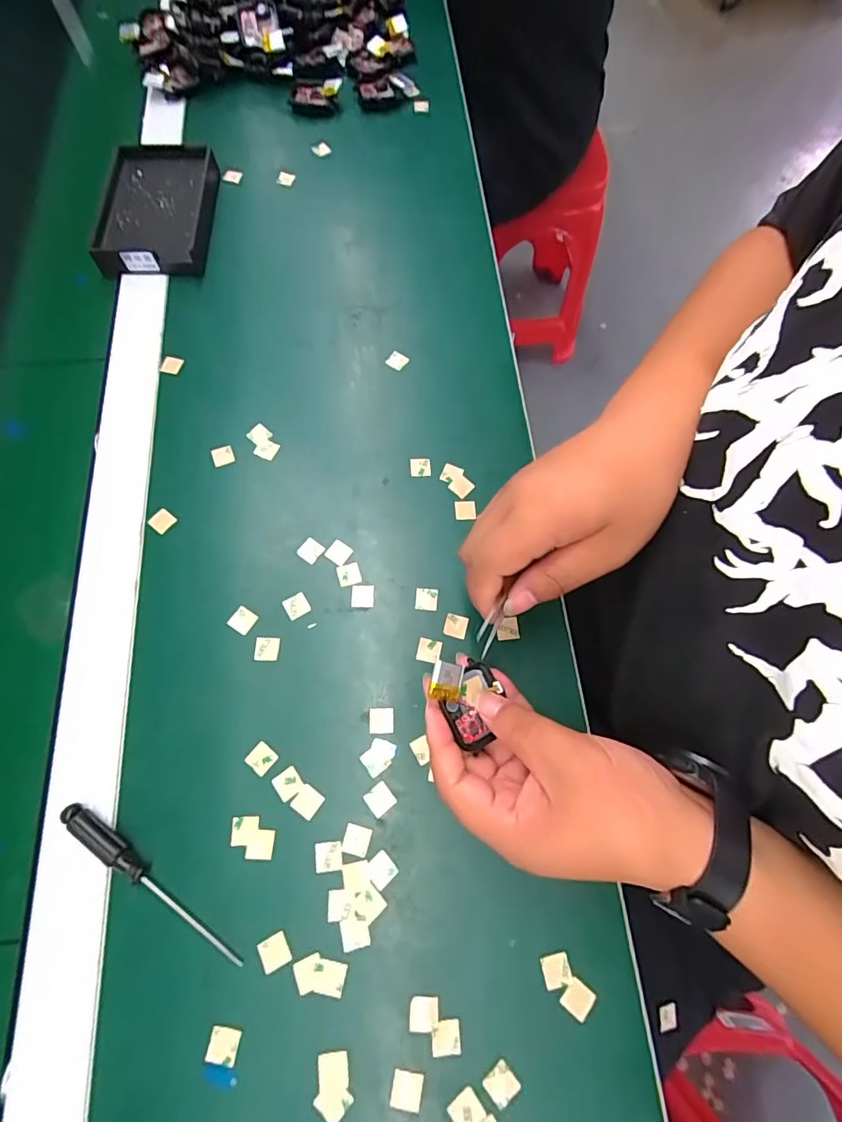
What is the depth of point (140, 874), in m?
0.270
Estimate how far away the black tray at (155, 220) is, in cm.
44.3
